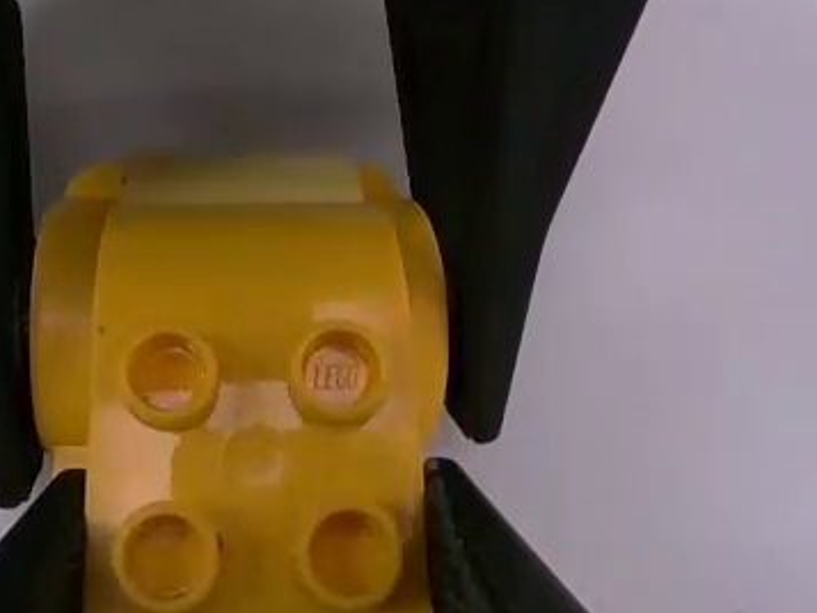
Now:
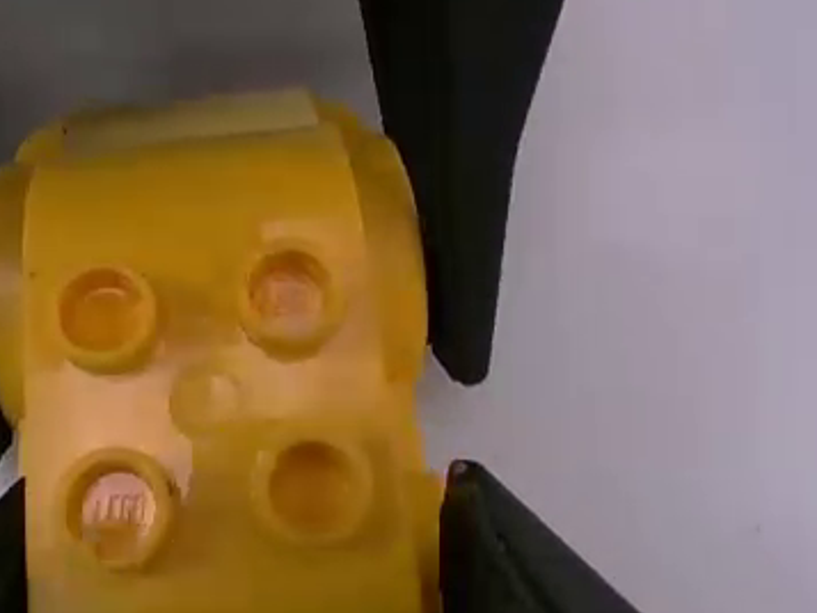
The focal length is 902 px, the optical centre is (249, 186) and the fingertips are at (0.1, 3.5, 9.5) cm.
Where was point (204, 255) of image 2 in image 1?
[263, 327]
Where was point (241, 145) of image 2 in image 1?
[294, 224]
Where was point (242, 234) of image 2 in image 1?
[297, 310]
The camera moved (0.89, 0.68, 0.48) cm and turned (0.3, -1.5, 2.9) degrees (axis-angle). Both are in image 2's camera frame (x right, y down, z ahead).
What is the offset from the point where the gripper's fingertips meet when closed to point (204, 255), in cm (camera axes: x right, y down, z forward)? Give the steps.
Match in image 1: (263, 327)
Lens distortion: small
With the camera's turn undone = (263, 327) rotated by (-0.3, 1.5, -2.9) degrees = (294, 330)
Disparity in x = 294 − 204 = 90 px
Pixels from centre = 294 − 249 = 45 px
Depth = (focal length × move right − pixels from centre × move ahead) ÷ disparity = (902 × 0.89 − 45 × 0.48) ÷ 90 = (802.78 − 21.6) ÷ 90 = 781.18 ÷ 90 = 8.7 cm
Right of the camera = (x − centre x) × depth ÷ focal length = (204 − 249) × 8.7 ÷ 902 = -0.4 cm
Down from the camera = (y − centre y) × depth ÷ focal length = (255 − 186) × 8.7 ÷ 902 = 0.7 cm
Offset = (right, down, depth) − fingertips = (-0.4, 0.7, 8.7) − (0.1, 3.5, 9.5) = (-0.5, -2.8, -0.8) cm
If I closed now, would that point be between the fingertips? no
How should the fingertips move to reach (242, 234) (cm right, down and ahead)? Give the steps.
Match in image 1: (297, 310)
Lens distortion: small
With the camera's turn undone = (297, 310) rotated by (-0.3, 1.5, -2.9) degrees = (327, 312)
Disparity in x = 327 − 242 = 85 px
Pixels from centre = 327 − 249 = 78 px
Depth = (focal length × move right − pixels from centre × move ahead) ÷ disparity = (902 × 0.89 − 78 × 0.48) ÷ 85 = (802.78 − 37.44) ÷ 85 = 765.34 ÷ 85 = 9.0 cm
Right of the camera = (x − centre x) × depth ÷ focal length = (242 − 249) × 9.0 ÷ 902 = -0.1 cm
Down from the camera = (y − centre y) × depth ÷ focal length = (234 − 186) × 9.0 ÷ 902 = 0.5 cm
Offset = (right, down, depth) − fingertips = (-0.1, 0.5, 9.0) − (0.1, 3.5, 9.5) = (-0.2, -3.0, -0.5) cm
If I closed now, would that point be between the fingertips? no
